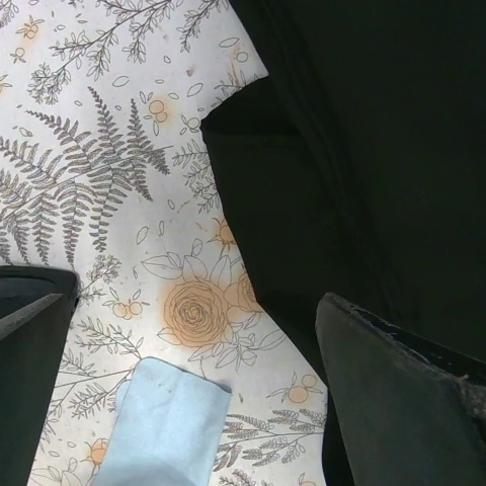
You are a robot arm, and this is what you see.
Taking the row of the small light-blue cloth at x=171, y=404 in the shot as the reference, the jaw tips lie above it.
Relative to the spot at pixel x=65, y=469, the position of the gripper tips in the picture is higher.
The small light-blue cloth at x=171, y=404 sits 15cm from the gripper's fingertips.
